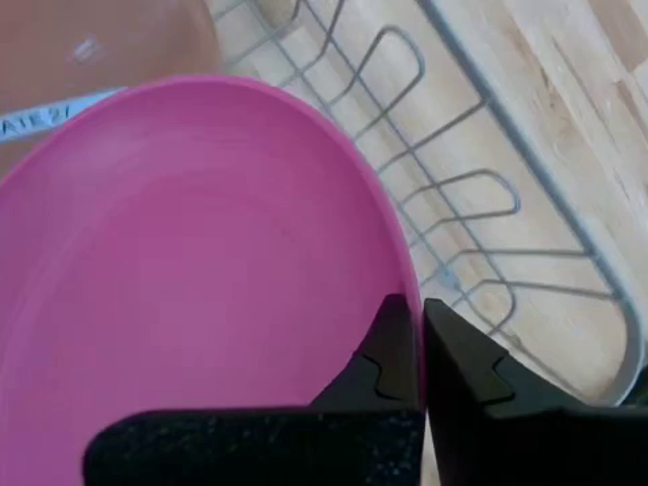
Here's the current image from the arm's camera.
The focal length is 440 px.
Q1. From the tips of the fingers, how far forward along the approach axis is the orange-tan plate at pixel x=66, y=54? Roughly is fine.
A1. Around 20 cm

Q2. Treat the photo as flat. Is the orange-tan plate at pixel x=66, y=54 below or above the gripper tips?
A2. Above

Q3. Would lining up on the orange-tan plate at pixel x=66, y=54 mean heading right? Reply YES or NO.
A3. NO

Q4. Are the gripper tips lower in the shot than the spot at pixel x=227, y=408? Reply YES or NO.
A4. NO

